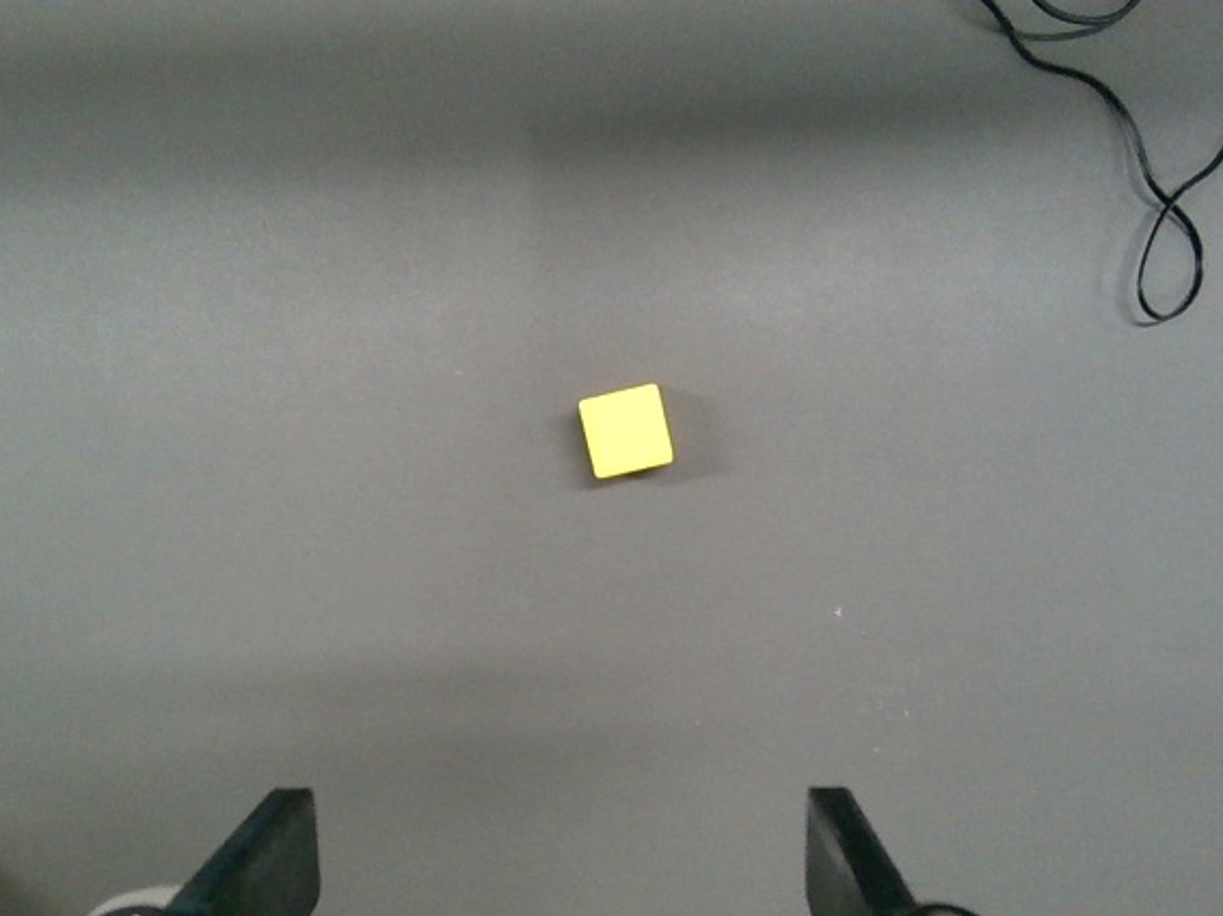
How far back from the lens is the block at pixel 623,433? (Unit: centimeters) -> 51.6
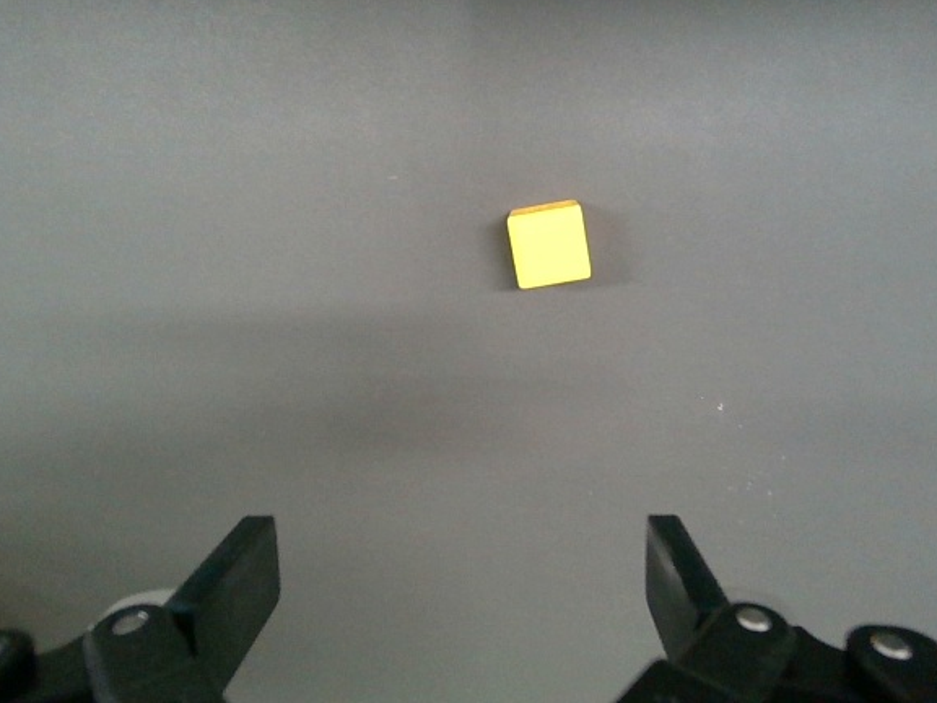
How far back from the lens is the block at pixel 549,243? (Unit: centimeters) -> 41.8
